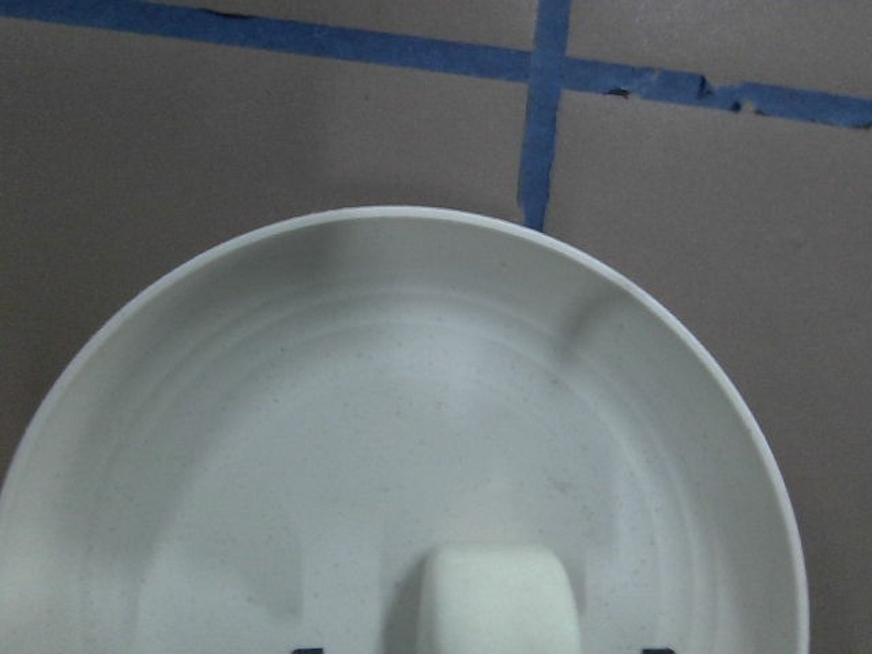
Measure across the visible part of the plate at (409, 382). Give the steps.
Real size ≈ 19.0 cm
Edge pixels: (26, 430), (760, 430)
Size in pixels = 760 − 26 = 734 px
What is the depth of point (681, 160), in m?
0.197
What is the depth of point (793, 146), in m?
0.198
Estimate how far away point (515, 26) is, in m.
0.198
